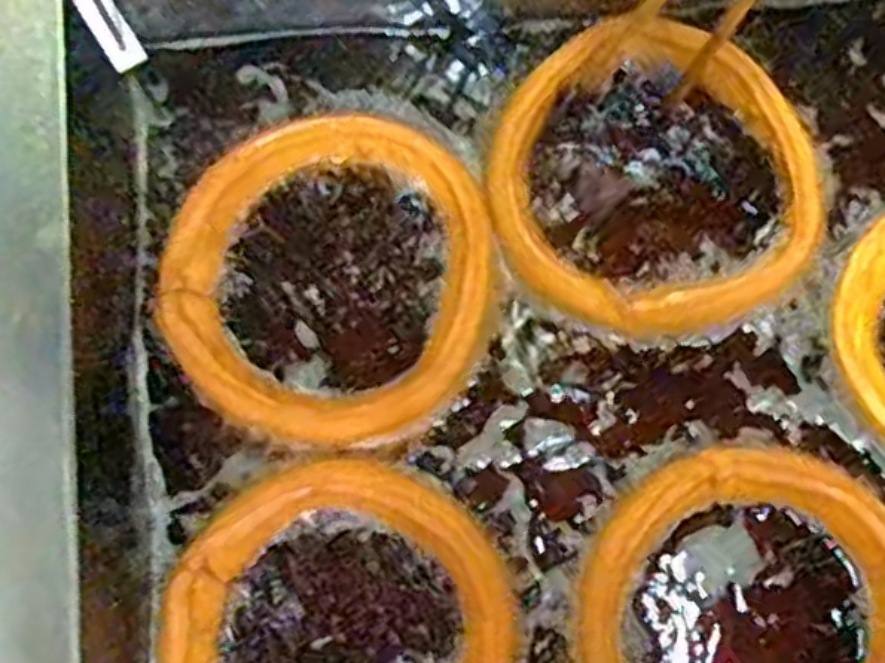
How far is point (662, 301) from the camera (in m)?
0.566
